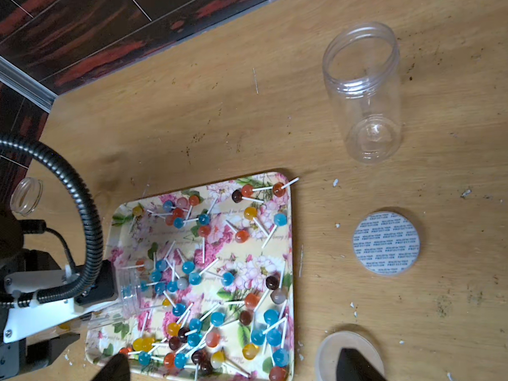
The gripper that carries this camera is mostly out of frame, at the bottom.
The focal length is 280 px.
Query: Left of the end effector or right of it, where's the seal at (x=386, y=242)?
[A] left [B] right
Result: B
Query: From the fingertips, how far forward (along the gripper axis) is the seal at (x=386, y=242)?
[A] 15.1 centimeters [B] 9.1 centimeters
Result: A
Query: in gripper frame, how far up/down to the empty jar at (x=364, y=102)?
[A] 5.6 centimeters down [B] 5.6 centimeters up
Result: B
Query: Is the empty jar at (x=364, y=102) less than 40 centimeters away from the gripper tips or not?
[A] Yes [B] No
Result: A
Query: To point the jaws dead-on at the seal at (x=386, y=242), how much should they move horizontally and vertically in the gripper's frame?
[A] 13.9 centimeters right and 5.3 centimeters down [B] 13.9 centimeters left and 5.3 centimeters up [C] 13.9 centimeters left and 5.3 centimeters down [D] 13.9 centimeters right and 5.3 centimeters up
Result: A
